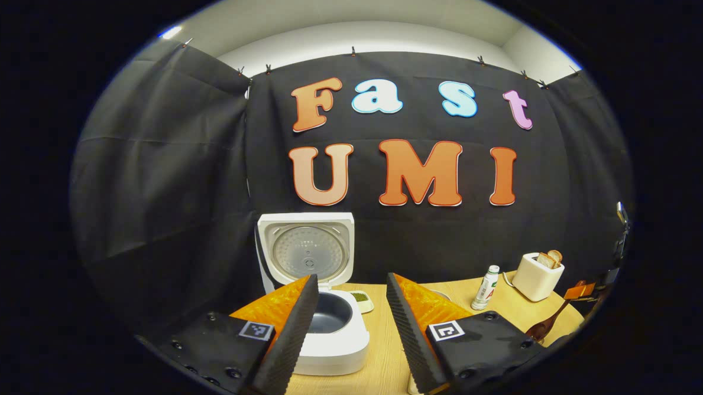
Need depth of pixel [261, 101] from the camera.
Around 907 mm.
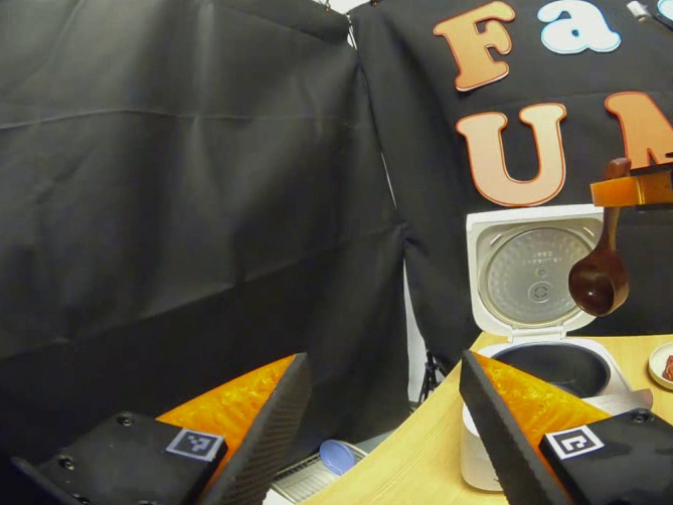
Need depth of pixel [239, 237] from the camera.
Around 662 mm.
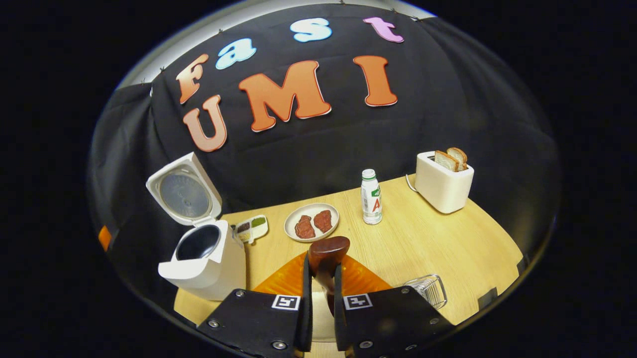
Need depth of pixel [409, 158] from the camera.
Around 696 mm.
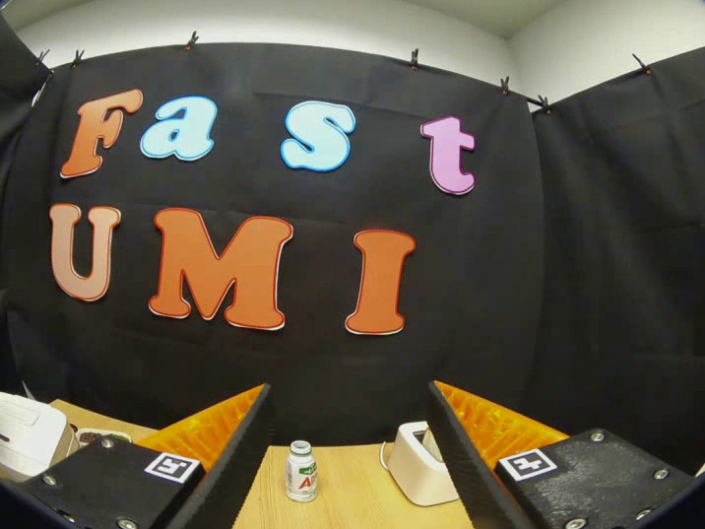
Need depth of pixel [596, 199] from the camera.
Around 708 mm.
